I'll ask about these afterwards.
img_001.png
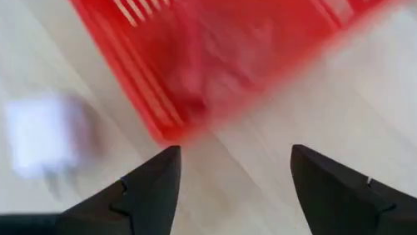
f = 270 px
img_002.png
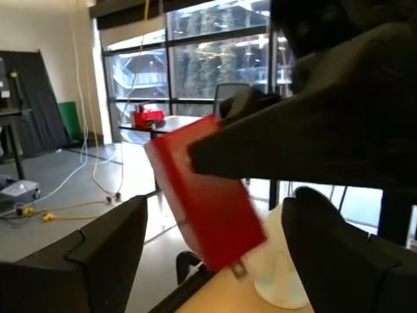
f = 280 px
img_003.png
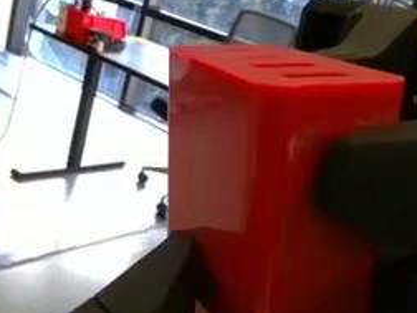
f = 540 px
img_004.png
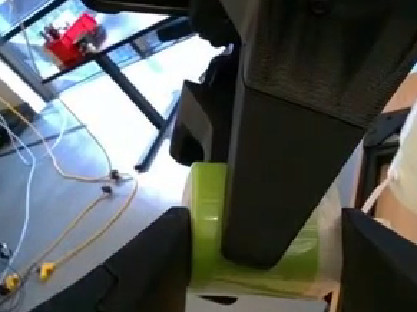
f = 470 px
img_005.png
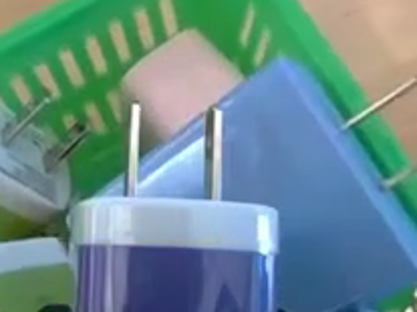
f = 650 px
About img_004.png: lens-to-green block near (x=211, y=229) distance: 10 centimeters.
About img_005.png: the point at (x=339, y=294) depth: 11 centimeters.
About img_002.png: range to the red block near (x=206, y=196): 11 centimeters.
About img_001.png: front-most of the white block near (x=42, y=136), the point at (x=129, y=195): The point at (x=129, y=195).
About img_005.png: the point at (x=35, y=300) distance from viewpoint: 12 centimeters.
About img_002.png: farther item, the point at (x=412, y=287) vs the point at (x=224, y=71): The point at (x=224, y=71).
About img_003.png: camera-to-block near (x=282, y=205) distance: 8 centimeters.
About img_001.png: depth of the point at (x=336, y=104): 18 centimeters.
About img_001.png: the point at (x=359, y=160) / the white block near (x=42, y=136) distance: 20 centimeters.
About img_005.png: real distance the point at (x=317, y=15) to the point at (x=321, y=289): 12 centimeters.
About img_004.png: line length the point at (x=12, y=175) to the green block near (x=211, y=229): 446 centimeters.
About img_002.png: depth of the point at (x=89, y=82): 475 centimeters.
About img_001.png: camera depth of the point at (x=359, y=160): 17 centimeters.
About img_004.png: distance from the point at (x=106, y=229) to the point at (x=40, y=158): 173 centimeters.
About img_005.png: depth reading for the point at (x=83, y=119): 18 centimeters.
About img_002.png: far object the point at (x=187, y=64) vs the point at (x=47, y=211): The point at (x=187, y=64).
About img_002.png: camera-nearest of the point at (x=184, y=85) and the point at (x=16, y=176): The point at (x=16, y=176).
